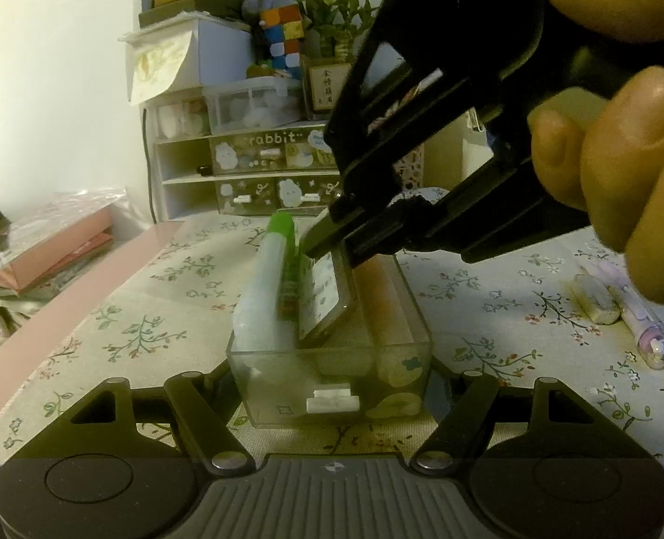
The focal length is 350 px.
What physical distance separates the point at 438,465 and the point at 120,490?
59 mm

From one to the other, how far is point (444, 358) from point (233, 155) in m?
0.281

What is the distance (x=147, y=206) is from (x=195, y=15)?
14.19 inches

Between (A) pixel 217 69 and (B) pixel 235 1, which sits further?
(B) pixel 235 1

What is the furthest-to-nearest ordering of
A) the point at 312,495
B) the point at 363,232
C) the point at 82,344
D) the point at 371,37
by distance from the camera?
the point at 82,344
the point at 363,232
the point at 371,37
the point at 312,495

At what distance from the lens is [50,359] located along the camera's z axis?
6.46 inches

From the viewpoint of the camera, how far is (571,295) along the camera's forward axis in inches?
7.95

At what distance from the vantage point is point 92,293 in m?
0.237

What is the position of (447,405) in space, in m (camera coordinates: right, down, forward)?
(0.036, 0.043, 0.098)

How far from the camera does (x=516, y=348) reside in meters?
0.164

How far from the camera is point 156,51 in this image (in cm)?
25.0

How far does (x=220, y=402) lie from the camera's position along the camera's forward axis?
0.102 m

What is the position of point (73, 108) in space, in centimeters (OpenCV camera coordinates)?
(-48.2, -30.4, 46.0)

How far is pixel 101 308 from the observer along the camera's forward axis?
0.214m

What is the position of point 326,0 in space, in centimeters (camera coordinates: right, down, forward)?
(-0.7, -32.6, 32.6)

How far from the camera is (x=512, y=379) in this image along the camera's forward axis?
0.145 meters

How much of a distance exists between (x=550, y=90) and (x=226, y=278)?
0.226 m

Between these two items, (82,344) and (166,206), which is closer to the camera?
(82,344)

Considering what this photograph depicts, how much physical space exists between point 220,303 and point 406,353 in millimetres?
142

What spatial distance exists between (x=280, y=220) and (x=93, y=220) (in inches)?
17.72

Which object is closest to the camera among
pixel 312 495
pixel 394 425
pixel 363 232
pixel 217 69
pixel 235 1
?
pixel 312 495

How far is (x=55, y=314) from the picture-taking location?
209 millimetres

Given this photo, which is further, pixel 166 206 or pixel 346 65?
pixel 166 206
